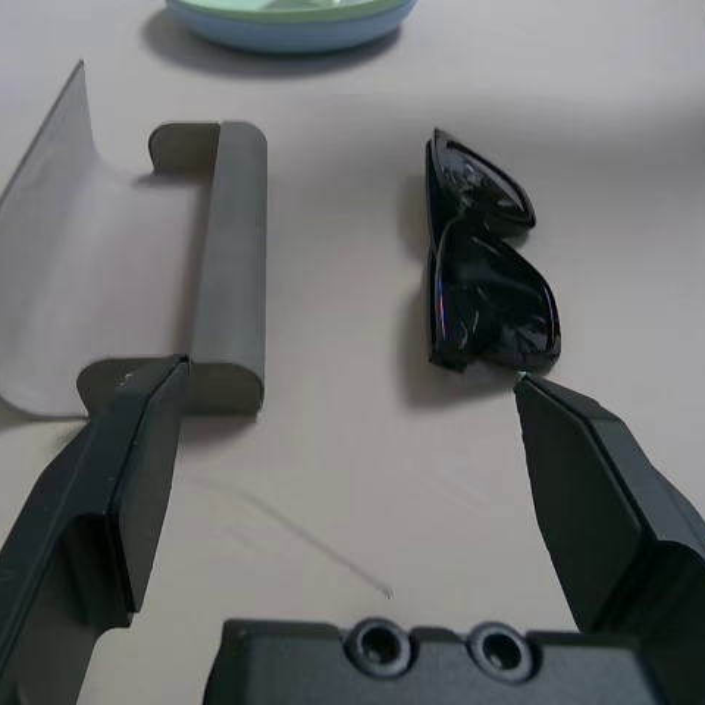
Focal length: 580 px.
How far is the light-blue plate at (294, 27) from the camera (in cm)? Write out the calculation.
True size ≈ 14.7 cm
Edges: (188, 27), (397, 27)
Size in pixels = 397 - 188 = 209 px
Depth = focal length * true size / size in pixels = 580 * 14.7 / 209 = 40.8 cm
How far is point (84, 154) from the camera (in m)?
0.270
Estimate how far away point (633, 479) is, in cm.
8.6
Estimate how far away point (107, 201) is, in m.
0.281
